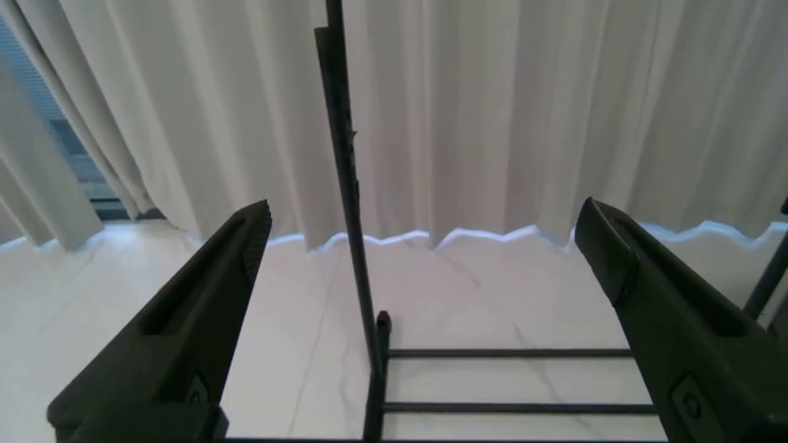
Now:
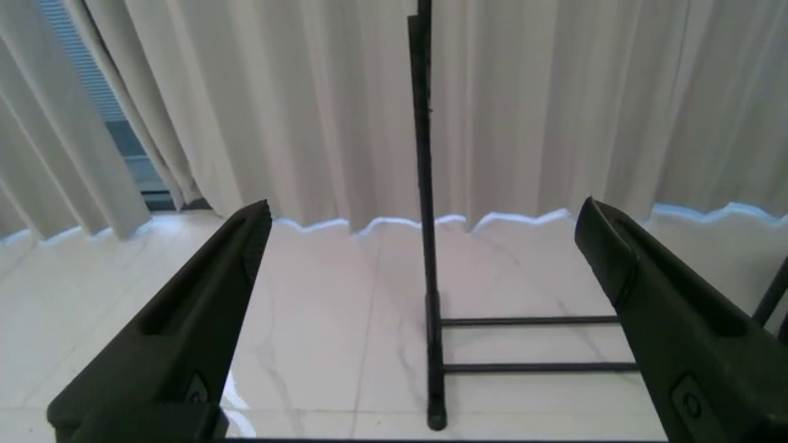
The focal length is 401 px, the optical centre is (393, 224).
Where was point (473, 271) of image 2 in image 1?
[431, 293]
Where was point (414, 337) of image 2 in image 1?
[359, 369]
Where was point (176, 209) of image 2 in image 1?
[130, 219]
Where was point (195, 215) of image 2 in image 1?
[150, 225]
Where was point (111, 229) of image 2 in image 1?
[57, 240]
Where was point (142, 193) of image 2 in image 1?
[91, 201]
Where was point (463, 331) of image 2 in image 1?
[412, 363]
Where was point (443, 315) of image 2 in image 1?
[393, 345]
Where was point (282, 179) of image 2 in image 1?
[237, 190]
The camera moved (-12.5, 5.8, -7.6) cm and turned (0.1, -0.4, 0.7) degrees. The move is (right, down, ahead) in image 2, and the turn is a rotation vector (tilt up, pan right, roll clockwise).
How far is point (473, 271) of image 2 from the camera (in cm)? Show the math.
Same point in image 1: (431, 293)
Lens distortion: small
With the camera's turn undone = (431, 293) rotated by (-0.1, 0.4, -0.7) degrees = (435, 293)
Disparity in x = 435 - 473 = -38 px
Pixels from centre = 435 - 393 = 42 px
Depth = (focal length * move right - pixels from centre * move ahead) / disparity = (401 * (-12.5) - 42 * (-7.6)) / (-38) = (-5012.5 - (-319.2)) / (-38) = -4693.3 / (-38) = 123.5 cm
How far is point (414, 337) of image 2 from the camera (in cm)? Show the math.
Same point in image 1: (359, 369)
Lens distortion: small
With the camera's turn undone = (359, 369) rotated by (-0.1, 0.4, -0.7) degrees = (364, 370)
Disparity in x = 364 - 414 = -50 px
Pixels from centre = 364 - 393 = -29 px
Depth = (focal length * move right - pixels from centre * move ahead) / disparity = (401 * (-12.5) - (-29) * (-7.6)) / (-50) = (-5012.5 - 220.4) / (-50) = -5232.9 / (-50) = 104.7 cm
